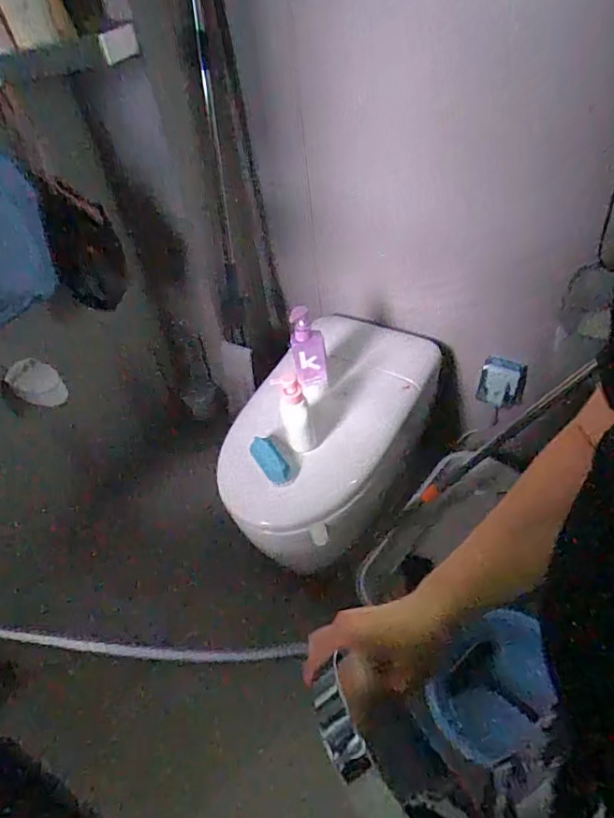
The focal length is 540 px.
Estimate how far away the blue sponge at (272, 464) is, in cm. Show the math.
Opposite edges: (254, 438), (286, 483)
True size: about 12.6 cm
Apparent size = sqrt((286 - 254)^2 + (483 - 438)^2) = 55 px
Depth = focal length * true size / apparent size = 540 * 12.6 / 55 = 123.7 cm
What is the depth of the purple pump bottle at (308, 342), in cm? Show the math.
Opposite edges: (300, 306), (314, 385)
True size: about 19.2 cm
Apparent size = sqrt((314 - 300)^2 + (385 - 306)^2) = 80 px
Depth = focal length * true size / apparent size = 540 * 19.2 / 80 = 129.6 cm
